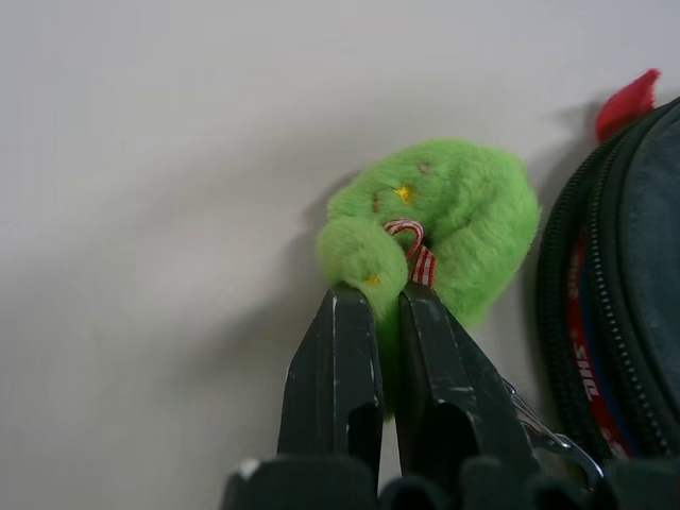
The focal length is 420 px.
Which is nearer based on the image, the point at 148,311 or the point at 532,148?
the point at 148,311

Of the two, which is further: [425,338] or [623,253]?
[623,253]

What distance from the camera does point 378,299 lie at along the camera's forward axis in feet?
0.28

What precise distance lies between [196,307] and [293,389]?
61mm

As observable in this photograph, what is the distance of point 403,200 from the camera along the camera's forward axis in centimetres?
10.6

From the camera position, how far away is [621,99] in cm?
14.0

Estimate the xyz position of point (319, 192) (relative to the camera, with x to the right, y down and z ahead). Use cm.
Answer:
(-0.7, -2.0, 13.2)

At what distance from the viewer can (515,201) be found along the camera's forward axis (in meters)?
0.10

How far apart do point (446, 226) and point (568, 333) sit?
0.147ft

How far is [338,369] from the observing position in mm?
64

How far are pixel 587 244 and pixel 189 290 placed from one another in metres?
0.11

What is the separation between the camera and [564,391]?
109mm

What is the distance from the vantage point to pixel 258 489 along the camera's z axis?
4.7 centimetres

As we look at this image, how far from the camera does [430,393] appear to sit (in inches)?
2.39

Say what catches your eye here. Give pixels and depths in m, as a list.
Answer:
- fuzzy green charm (452, 207): 0.104 m
- zipper (595, 288): 0.105 m

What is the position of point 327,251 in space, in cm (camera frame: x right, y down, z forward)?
(-0.3, -0.1, 9.9)

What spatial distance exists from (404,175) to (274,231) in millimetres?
43

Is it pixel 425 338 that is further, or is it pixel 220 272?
pixel 220 272
